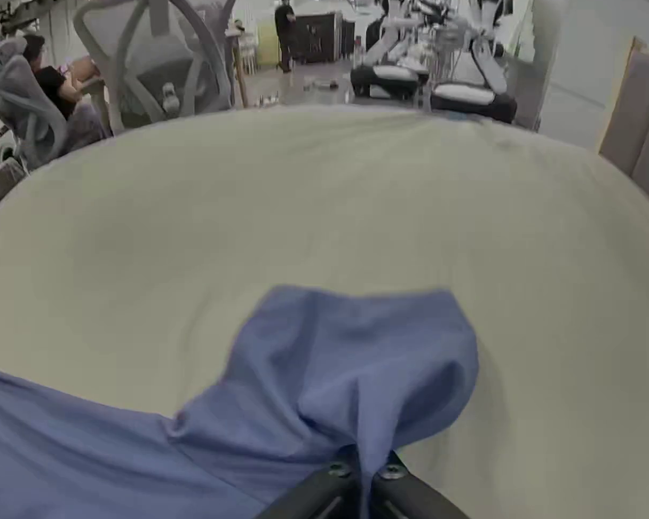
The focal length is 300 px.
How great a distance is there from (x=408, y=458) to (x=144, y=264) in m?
0.272

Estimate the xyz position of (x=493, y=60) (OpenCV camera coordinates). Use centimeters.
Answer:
(124.6, -169.5, 189.8)

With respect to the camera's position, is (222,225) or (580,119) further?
(580,119)

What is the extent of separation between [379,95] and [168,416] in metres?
3.394

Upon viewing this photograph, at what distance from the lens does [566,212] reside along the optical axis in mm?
309

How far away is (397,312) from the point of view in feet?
0.558

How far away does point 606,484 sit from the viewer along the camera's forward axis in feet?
0.284

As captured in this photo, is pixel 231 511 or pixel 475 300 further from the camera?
pixel 475 300

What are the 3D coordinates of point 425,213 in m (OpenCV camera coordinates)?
(0.099, -0.048, 0.293)

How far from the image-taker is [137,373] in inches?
6.85

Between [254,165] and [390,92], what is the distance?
3.069m

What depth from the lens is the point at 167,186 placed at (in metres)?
0.390

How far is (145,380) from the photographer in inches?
6.67

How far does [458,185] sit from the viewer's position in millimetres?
345

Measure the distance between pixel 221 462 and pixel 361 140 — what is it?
459 mm

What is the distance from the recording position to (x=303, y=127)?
532 millimetres

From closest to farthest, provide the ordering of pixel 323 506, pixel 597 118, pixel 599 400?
pixel 323 506
pixel 599 400
pixel 597 118

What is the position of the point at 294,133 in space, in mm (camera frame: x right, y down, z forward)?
(-56, -221, 509)

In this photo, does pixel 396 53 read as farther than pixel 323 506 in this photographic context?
Yes

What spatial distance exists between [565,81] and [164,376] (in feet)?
9.787

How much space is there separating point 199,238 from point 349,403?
0.230 metres

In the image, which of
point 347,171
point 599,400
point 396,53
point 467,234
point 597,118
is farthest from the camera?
point 396,53

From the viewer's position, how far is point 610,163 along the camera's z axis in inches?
20.19
